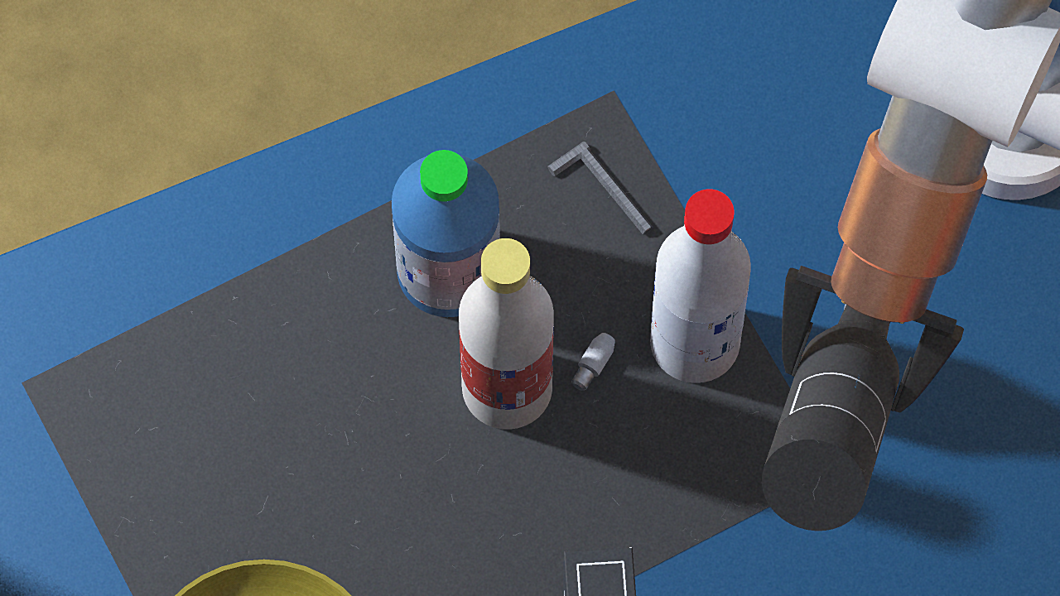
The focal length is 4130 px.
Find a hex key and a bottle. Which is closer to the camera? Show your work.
Hex key: pixel (604, 180), depth ≈ 277.7 cm
Bottle: pixel (832, 425), depth ≈ 235.0 cm
Comparison: 235.0 < 277.7
Closer: bottle
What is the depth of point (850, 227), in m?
2.37
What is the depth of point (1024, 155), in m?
2.75
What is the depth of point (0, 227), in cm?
362.8
